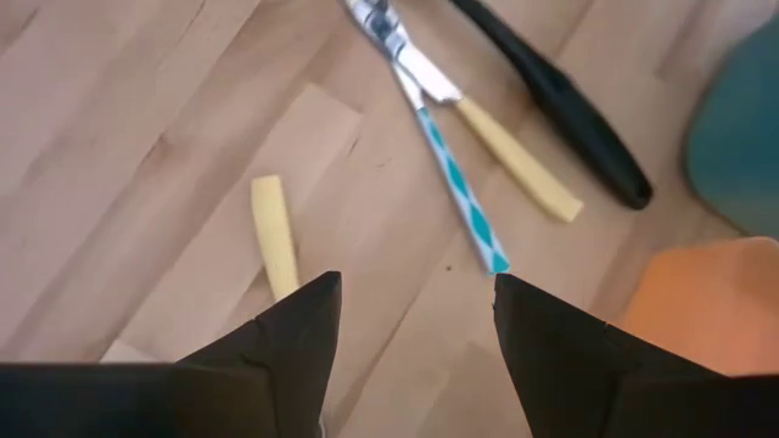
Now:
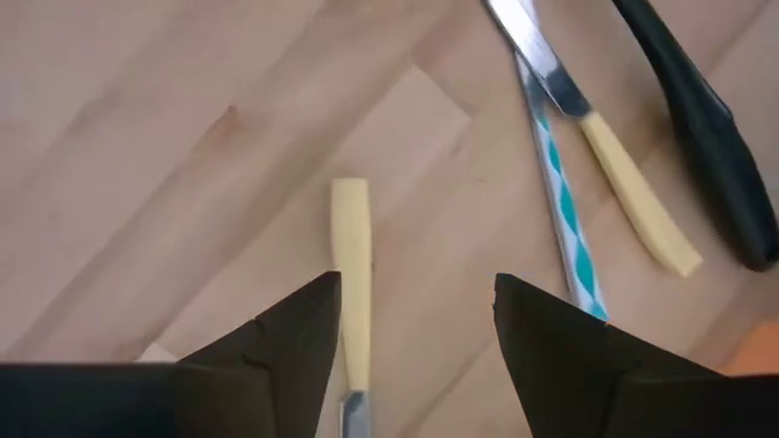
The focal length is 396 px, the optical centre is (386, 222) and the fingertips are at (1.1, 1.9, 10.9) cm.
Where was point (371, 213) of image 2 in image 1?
[288, 202]
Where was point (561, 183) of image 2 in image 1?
[447, 158]
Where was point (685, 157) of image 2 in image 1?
[550, 123]
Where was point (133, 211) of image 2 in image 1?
[89, 229]
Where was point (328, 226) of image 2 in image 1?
[253, 219]
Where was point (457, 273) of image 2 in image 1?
[374, 244]
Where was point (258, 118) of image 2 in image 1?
[184, 142]
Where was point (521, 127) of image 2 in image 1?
[406, 117]
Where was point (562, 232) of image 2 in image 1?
[456, 199]
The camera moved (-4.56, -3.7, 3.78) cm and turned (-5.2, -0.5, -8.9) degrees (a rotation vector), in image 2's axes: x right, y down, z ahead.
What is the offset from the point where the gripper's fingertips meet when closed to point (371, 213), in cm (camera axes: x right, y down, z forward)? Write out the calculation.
In image 1: (288, 202)
Lens distortion: small
With the camera's turn undone = (288, 202) rotated by (5.2, 0.5, 8.9) degrees = (298, 151)
Disparity in x = 298 − 371 = -73 px
Pixels from centre = 298 − 386 = -88 px
Depth = (focal length × move right − pixels from centre × move ahead) ÷ disparity = (396 × (-4.56) − (-88) × 3.78) ÷ (-73) = (-1805.76 − (-332.64)) ÷ (-73) = -1473.12 ÷ (-73) = 20.2 cm
Right of the camera = (x − centre x) × depth ÷ focal length = (371 − 386) × 20.2 ÷ 396 = -0.8 cm
Down from the camera = (y − centre y) × depth ÷ focal length = (213 − 222) × 20.2 ÷ 396 = -0.5 cm
Offset = (right, down, depth) − fingertips = (-0.8, -0.5, 20.2) − (1.1, 1.9, 10.9) = (-1.9, -2.4, 9.3) cm
Would closing now pinch that exact spot? no
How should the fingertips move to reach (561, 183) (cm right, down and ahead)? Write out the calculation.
In image 1: (447, 158)
Lens distortion: small
With the camera's turn undone = (447, 158) rotated by (5.2, 0.5, 8.9) degrees = (464, 131)
Disparity in x = 464 − 561 = -97 px
Pixels from centre = 464 − 386 = 78 px
Depth = (focal length × move right − pixels from centre × move ahead) ÷ disparity = (396 × (-4.56) − 78 × 3.78) ÷ (-97) = (-1805.76 − 294.84) ÷ (-97) = -2100.6 ÷ (-97) = 21.7 cm
Right of the camera ≈ 9.7 cm
Down from the camera ≈ -2.2 cm
Offset = (right, down, depth) − fingertips = (9.7, -2.2, 21.7) − (1.1, 1.9, 10.9) = (8.6, -4.1, 10.8) cm
Would closing now pinch that exact spot? no
